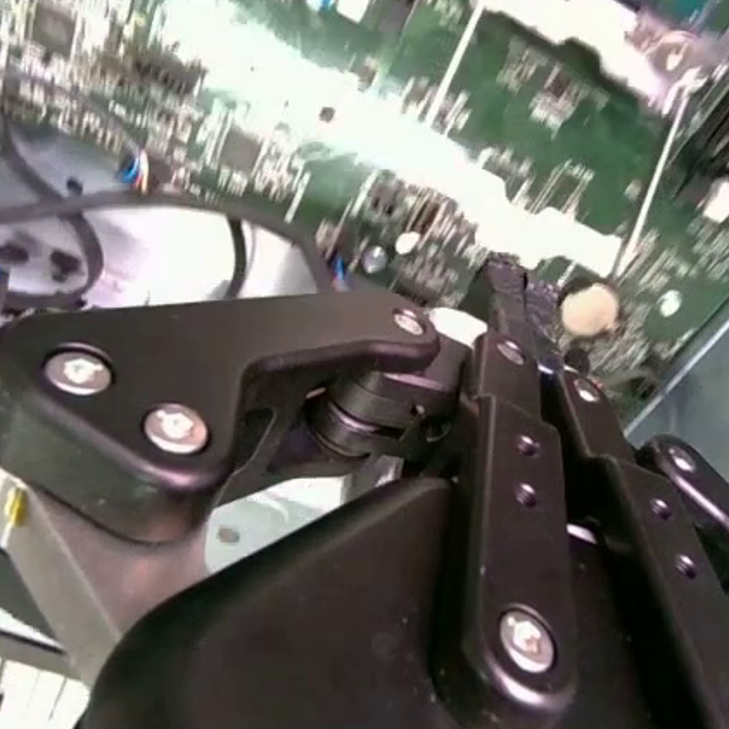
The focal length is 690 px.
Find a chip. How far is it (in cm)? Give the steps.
Location: (52, 25)
Endpoints: (31, 25), (75, 33)
Size in the image = sqrt((75 - 31)^2 + (33 - 25)^2) = 45 px
Physical size ≈ 1.2 cm
Distance = focal length * physical size / size in the image = 690 * 1.2 / 45 = 18.4 cm
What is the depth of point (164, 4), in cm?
18.6
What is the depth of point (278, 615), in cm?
6.1
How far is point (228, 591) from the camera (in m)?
0.06
